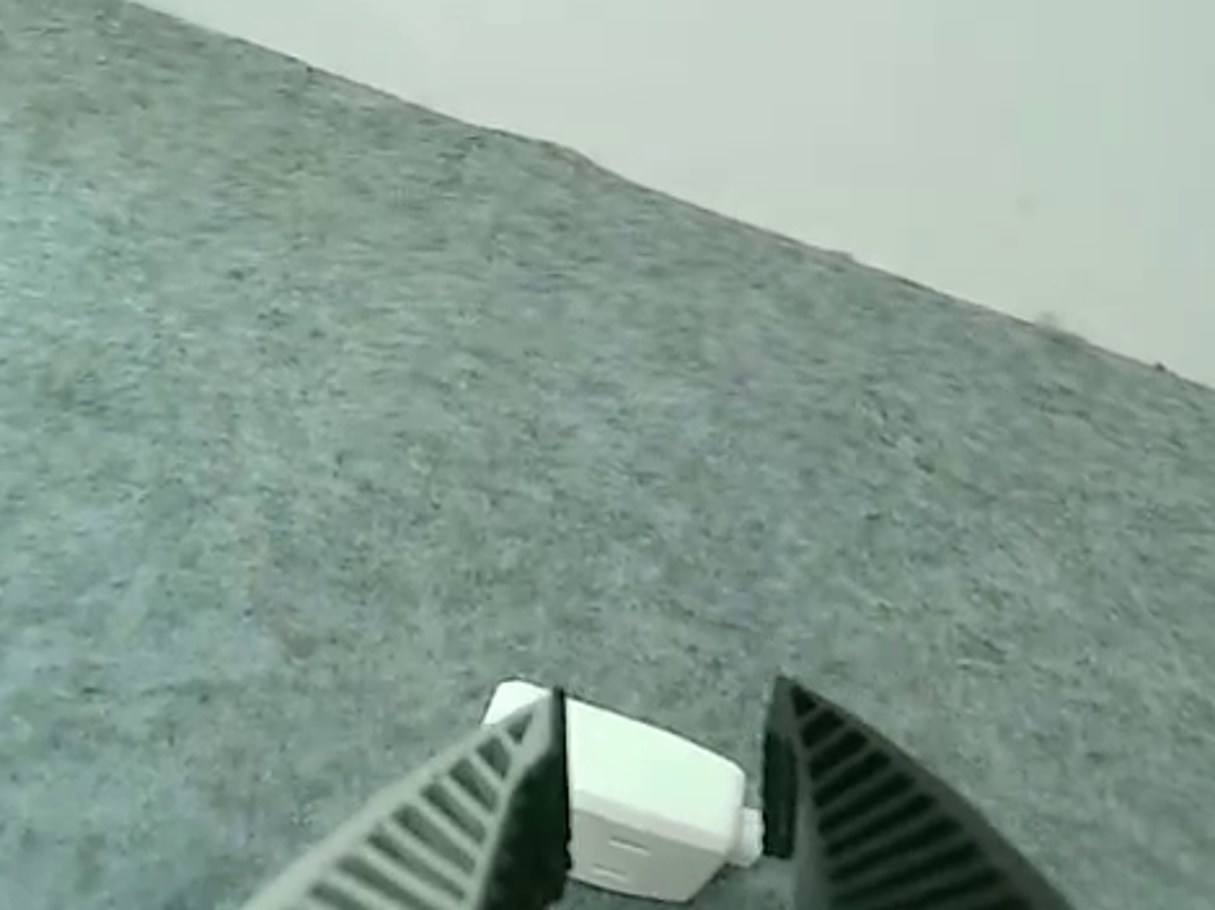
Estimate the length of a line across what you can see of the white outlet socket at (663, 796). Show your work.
Physical span ≈ 3.3 cm
Edge pixels: (663, 730), (663, 900)
Apparent span = 900 - 730 = 170 px
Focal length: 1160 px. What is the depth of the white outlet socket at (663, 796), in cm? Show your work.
Depth = focal length * physical span / apparent span = 1160 * 3.3 / 170 = 22.5 cm
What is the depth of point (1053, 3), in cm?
35.9
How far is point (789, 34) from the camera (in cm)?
38.0
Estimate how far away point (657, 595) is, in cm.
28.3
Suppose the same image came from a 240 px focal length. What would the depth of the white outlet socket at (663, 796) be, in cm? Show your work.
Depth = focal length * physical span / apparent span = 240 * 3.3 / 170 = 4.7 cm
